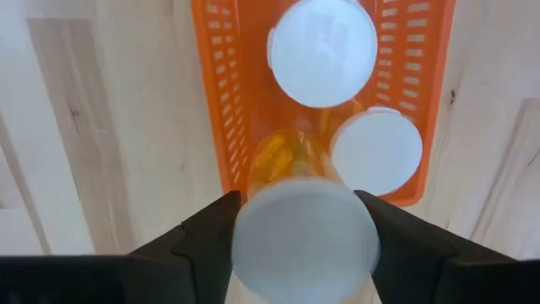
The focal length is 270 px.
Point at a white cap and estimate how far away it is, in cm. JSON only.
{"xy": [306, 237], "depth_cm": 7.6}
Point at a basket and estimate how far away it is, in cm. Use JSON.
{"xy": [254, 110], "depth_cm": 19.0}
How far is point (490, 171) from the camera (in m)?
0.218
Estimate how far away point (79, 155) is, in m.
0.201
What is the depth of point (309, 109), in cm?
19.1
